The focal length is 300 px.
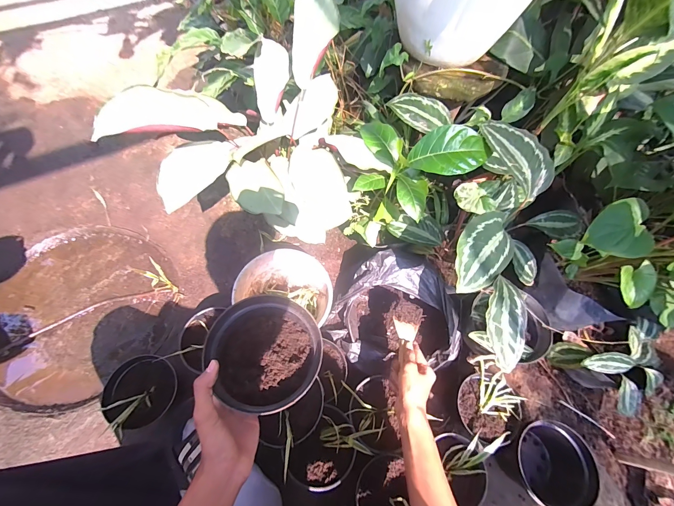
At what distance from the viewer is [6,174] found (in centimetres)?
88.8

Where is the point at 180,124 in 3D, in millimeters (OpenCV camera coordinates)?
(-256, -211, 487)

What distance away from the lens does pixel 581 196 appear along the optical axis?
774mm

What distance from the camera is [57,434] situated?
0.605 meters

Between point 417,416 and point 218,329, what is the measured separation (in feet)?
1.080

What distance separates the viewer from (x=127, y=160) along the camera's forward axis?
951mm

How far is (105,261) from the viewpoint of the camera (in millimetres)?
803

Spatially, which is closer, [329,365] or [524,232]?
[329,365]

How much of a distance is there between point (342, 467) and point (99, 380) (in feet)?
1.880

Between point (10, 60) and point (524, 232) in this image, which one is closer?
point (524, 232)

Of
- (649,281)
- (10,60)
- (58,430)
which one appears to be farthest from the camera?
(10,60)

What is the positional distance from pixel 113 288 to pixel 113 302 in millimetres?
44

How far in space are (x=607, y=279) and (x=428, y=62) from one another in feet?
2.102

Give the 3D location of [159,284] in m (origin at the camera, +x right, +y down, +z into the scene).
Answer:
(-0.466, 0.083, 0.780)

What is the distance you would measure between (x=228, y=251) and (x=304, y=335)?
1.554 ft

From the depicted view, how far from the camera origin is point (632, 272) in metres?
0.551

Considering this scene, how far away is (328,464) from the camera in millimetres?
565

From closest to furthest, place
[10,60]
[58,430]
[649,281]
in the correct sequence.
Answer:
[649,281] < [58,430] < [10,60]

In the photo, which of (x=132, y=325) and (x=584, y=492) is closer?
(x=584, y=492)

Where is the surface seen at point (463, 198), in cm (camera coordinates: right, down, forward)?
(26.3, -11.4, 61.7)

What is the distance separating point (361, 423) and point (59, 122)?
4.379 ft

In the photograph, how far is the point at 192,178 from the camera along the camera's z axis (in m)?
0.551

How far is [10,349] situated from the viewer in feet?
2.217
